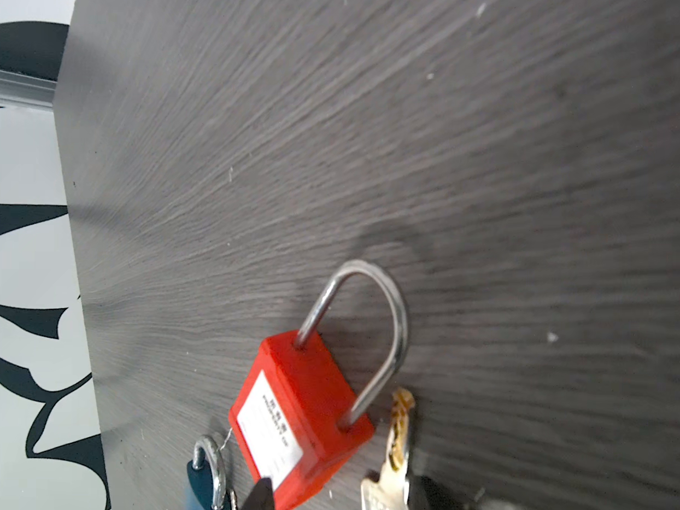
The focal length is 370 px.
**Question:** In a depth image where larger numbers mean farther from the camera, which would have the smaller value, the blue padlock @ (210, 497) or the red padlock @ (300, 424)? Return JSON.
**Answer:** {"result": "the red padlock"}

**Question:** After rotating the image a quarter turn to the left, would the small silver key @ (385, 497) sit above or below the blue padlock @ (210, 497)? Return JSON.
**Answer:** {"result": "above"}

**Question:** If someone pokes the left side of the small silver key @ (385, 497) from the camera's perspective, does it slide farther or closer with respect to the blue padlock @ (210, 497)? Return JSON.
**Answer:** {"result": "farther"}

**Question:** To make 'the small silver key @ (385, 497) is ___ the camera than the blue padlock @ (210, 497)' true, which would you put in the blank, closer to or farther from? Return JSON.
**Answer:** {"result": "closer to"}

